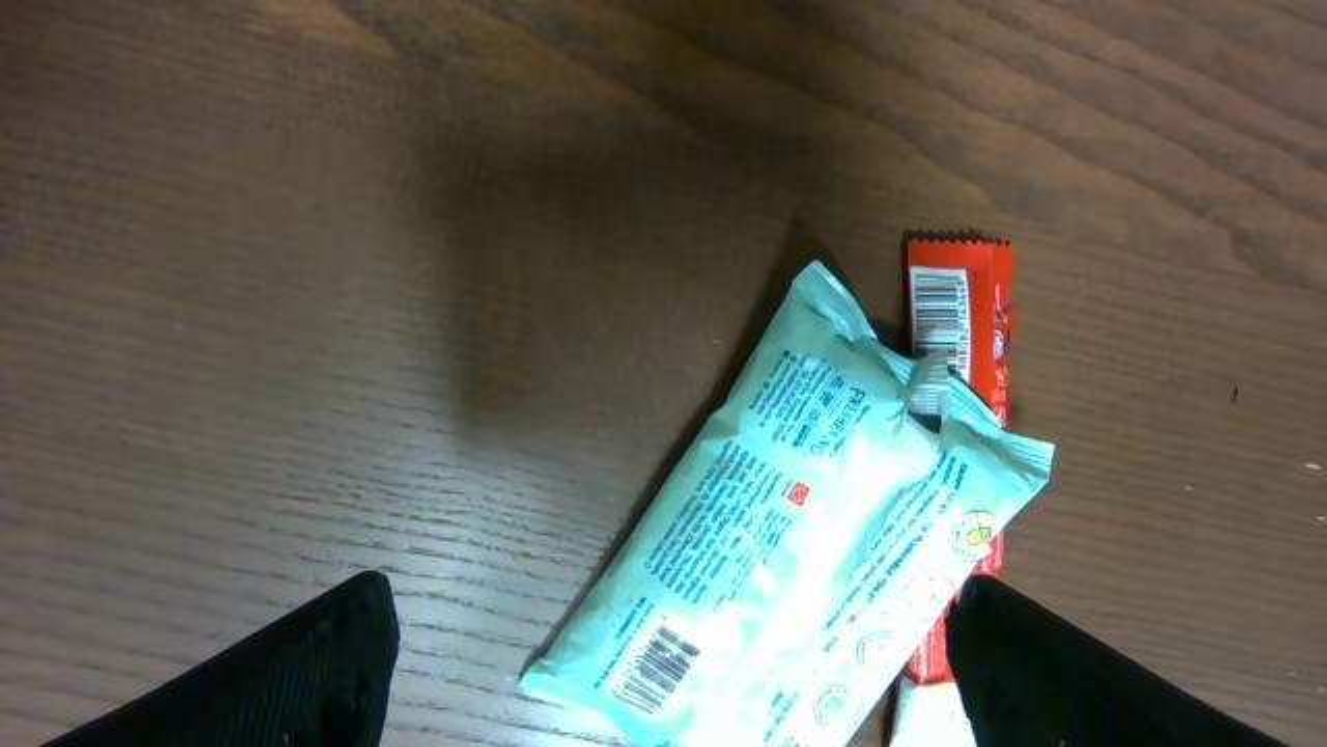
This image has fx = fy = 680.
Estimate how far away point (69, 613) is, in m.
0.165
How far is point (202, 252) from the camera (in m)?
0.161
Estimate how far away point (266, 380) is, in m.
0.166
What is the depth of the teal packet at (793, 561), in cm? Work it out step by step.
Real size ≈ 7.6 cm
Edge pixels: (670, 477), (916, 646)
Apparent size = √((916 − 670)² + (646 − 477)²) = 298 px
Distance = focal length × real size / apparent size = 680 × 7.6 / 298 = 17.3 cm
